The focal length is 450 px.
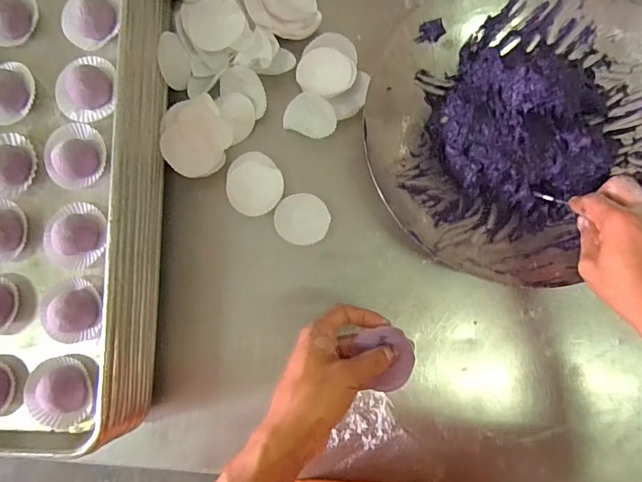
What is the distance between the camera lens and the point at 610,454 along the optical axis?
1.575 ft

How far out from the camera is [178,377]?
492 mm

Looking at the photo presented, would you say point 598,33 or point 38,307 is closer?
point 38,307

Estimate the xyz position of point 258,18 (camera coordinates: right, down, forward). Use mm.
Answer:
(-69, -243, 493)

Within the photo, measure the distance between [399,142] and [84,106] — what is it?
0.31 metres

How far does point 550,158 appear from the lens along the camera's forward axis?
450mm

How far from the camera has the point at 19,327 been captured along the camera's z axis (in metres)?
0.41

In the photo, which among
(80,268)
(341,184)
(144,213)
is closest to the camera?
(80,268)

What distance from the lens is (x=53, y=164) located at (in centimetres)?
41.0

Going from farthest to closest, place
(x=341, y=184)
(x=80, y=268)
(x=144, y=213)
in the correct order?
(x=341, y=184)
(x=144, y=213)
(x=80, y=268)

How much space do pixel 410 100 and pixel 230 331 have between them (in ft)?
1.03

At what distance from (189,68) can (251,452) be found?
40.6 centimetres

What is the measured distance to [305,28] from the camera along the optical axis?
20.14 inches

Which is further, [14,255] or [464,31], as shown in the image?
[464,31]

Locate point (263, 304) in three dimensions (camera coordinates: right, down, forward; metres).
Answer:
(-0.063, 0.070, 0.497)

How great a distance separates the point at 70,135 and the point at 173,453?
34.5cm

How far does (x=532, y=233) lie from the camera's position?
470mm

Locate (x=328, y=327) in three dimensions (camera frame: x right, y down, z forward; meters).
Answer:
(0.006, 0.074, 0.386)

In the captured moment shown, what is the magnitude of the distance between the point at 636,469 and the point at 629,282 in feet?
0.83

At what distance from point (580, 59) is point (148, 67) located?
45.4cm

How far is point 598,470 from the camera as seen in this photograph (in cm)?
47.9

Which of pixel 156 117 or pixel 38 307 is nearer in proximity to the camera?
pixel 38 307

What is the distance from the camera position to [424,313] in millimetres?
493
